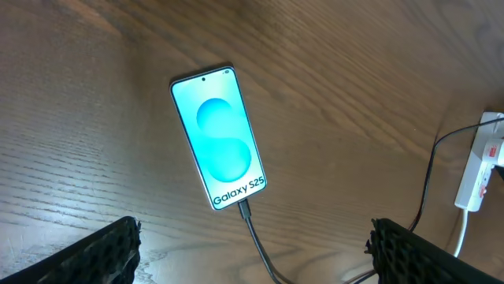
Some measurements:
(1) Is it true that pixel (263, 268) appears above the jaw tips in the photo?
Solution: No.
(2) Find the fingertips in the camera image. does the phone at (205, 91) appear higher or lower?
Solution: In the camera image, the phone at (205, 91) appears higher than the fingertips.
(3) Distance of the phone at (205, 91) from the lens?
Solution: I'd say 25.8 cm.
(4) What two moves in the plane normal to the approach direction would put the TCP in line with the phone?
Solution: Approximately 4.8 cm left and 0.4 cm up.
